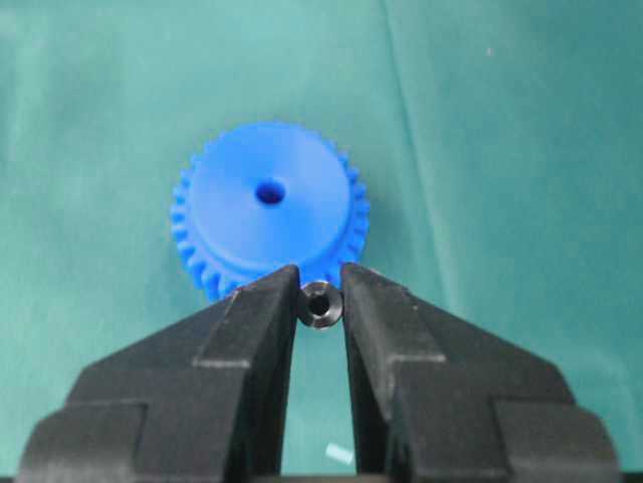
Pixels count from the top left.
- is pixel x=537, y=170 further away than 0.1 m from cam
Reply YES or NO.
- YES
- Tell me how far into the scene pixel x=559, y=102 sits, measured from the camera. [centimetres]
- about 34.4 cm
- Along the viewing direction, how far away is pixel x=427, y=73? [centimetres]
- about 34.2 cm
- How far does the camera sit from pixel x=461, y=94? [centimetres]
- about 34.0 cm
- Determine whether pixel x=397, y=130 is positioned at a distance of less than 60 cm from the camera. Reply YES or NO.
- YES
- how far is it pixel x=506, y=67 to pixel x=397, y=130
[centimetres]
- about 7.4 cm
